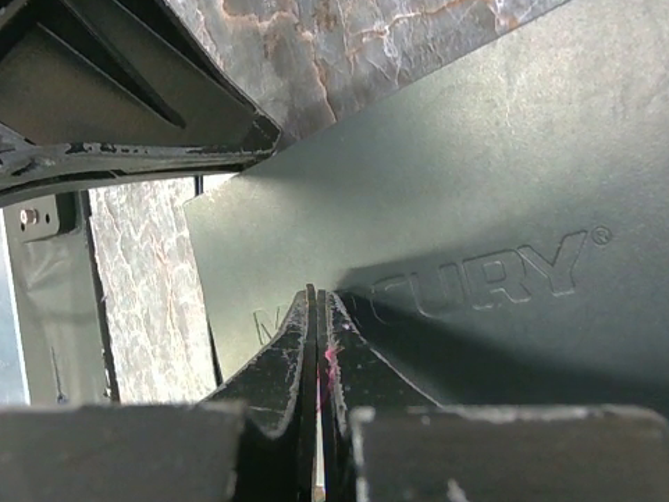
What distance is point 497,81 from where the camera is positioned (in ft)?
0.373

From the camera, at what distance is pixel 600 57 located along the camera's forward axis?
0.331 feet

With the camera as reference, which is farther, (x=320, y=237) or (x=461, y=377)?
(x=320, y=237)

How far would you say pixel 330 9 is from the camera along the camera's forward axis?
6.74 inches

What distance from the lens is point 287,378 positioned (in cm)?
8.9

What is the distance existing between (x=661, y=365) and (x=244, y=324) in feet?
0.378

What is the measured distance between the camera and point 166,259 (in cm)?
25.2

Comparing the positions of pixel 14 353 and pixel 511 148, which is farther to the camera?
pixel 14 353

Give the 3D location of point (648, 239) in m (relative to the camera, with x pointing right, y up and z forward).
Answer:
(0.057, 0.002, 0.099)

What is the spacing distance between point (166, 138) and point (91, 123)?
0.069 ft

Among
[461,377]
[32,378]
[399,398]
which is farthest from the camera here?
[32,378]

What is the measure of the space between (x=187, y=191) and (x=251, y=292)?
0.086 meters

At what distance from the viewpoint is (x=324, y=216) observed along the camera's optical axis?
0.482 feet

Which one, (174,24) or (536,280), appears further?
(174,24)

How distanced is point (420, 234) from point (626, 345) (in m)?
0.049

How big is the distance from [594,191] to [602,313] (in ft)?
0.077

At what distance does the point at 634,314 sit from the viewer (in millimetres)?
101

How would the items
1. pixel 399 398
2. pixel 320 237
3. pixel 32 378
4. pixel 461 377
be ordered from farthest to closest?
pixel 32 378 → pixel 320 237 → pixel 461 377 → pixel 399 398

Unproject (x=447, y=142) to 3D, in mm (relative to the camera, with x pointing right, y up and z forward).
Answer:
(25, 25, 122)

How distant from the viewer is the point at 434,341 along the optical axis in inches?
5.09

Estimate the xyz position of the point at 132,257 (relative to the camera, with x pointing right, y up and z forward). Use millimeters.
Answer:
(-102, -3, 273)

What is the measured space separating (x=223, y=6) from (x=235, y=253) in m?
0.102

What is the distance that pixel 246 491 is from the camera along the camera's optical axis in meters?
0.039
